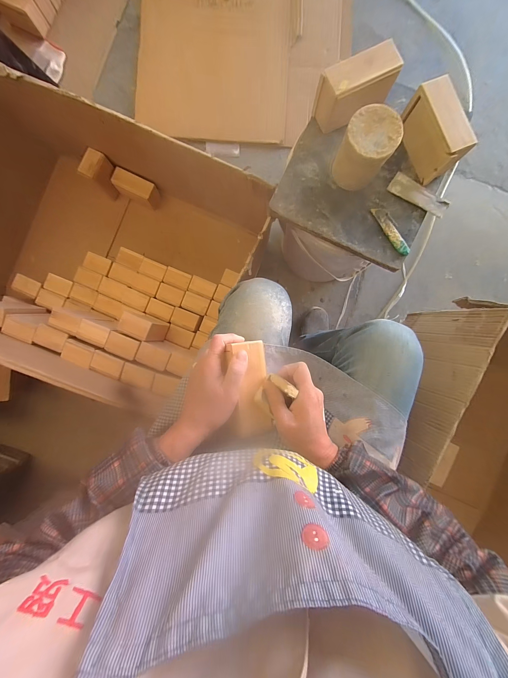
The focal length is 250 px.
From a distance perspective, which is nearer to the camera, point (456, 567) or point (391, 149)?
point (456, 567)

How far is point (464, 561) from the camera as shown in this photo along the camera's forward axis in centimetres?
25.2

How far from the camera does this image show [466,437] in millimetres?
890

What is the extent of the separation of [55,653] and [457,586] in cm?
25.7

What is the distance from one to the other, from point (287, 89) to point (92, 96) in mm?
640

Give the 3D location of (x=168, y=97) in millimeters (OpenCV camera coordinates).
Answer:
(-278, -787, 823)

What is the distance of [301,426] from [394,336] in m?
0.23

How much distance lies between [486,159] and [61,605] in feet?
4.42

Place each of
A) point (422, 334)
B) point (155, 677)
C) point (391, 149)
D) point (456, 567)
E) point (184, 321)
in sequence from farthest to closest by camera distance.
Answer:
point (184, 321) > point (422, 334) > point (391, 149) > point (456, 567) > point (155, 677)

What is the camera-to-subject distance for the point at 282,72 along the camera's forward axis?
0.83m

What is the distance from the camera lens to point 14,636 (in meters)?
0.13

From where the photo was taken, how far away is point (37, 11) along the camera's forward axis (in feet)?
2.58

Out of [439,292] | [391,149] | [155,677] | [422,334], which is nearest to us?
[155,677]

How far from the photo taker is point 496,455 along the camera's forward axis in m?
0.81

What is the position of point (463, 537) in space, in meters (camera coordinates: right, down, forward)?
(0.228, 0.215, 0.274)

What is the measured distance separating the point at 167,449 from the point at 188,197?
808 mm

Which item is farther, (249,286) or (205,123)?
(205,123)

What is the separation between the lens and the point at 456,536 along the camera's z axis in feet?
0.90

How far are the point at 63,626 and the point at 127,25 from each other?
4.706 feet

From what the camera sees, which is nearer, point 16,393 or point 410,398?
point 410,398

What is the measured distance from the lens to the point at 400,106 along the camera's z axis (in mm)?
473

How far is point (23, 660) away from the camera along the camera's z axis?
126 millimetres

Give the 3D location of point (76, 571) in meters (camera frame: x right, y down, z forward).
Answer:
(-0.115, 0.150, 0.163)
